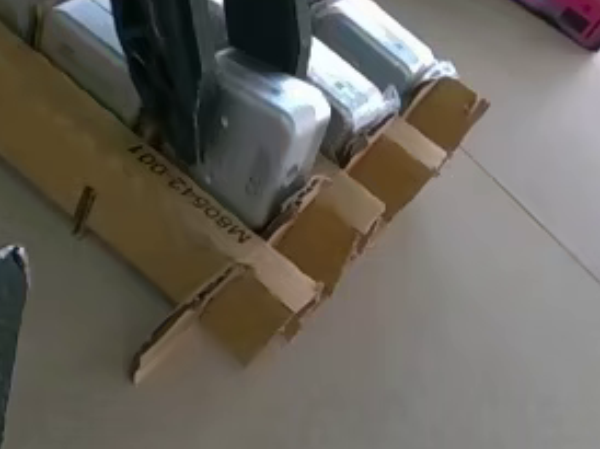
I need to know: is the surface at <425, 220> nearer the camera than the surface at <546, 84> is?
yes
I need to know: is the surface at <204, 62> nearer the camera than the surface at <596, 121> is?
yes
I need to know: is the surface at <471, 176> nearer the camera than the surface at <123, 16> is?
no
